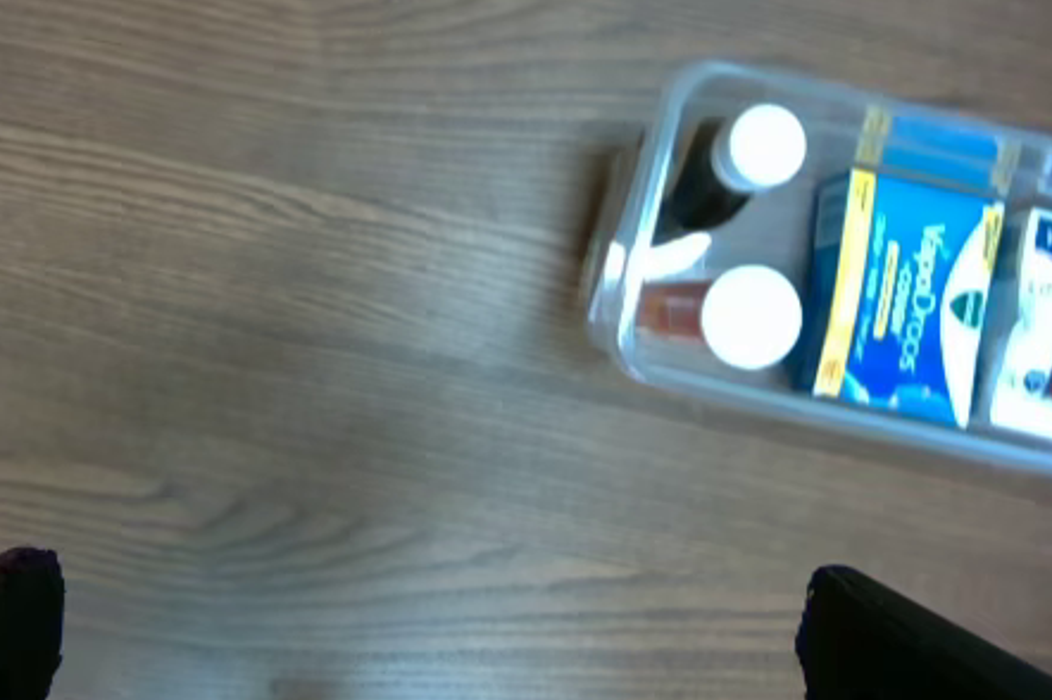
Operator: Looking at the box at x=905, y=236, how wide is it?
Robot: ~8.2 cm
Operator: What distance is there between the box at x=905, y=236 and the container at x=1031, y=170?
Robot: ~5.7 cm
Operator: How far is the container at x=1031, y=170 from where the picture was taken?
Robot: ~33.3 cm
